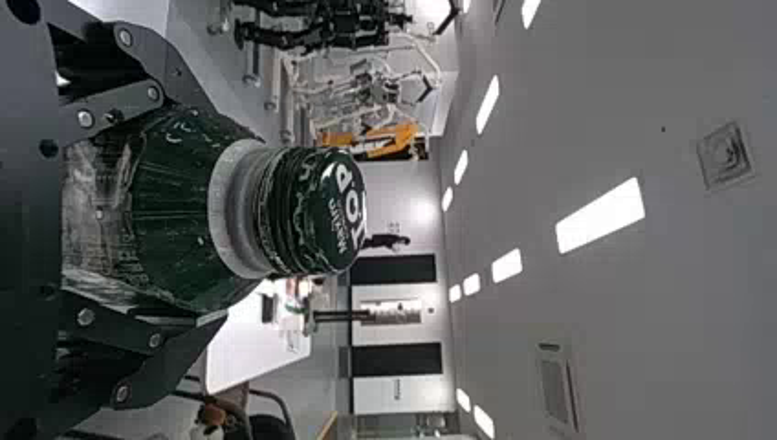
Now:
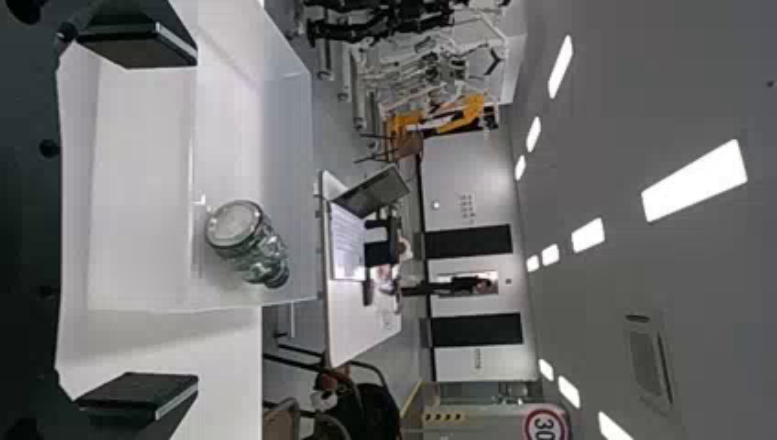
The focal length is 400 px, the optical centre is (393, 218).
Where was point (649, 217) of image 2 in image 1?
[562, 248]
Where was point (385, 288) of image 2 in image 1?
[293, 306]
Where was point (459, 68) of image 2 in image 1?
[392, 92]
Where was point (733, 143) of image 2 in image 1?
[633, 181]
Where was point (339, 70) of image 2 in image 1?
[268, 78]
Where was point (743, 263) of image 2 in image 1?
[641, 293]
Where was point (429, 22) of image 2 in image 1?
[364, 40]
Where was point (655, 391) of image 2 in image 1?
[564, 420]
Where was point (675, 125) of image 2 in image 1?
[586, 163]
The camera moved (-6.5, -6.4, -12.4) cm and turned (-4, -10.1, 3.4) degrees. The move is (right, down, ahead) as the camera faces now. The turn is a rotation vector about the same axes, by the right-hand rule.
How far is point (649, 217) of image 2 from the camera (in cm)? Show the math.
Match in image 1: (562, 248)
Lens distortion: small
Corrected for the turn = (562, 248) rotated by (4, 10.1, -3.4) degrees = (653, 208)
Parallax in y = 208 - 217 = -9 px, too small to triangulate
Depth by eye ≈ 330.0 cm
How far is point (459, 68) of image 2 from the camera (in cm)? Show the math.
Match in image 1: (392, 92)
Lens distortion: small
Corrected for the turn = (392, 92) rotated by (4, 10.1, -3.4) degrees = (455, 57)
Parallax in y = 57 - 68 = -11 px
Pixels from centre = 57 - 218 = -161 px
Depth = (focal length × move down - pixels from centre × move ahead) / parallax = (400 × (-6.4) - (-161) × (-12.4)) / (-11) = (-2560 - 1996.4) / (-11) = -4556.4 / (-11) = 414.2 cm
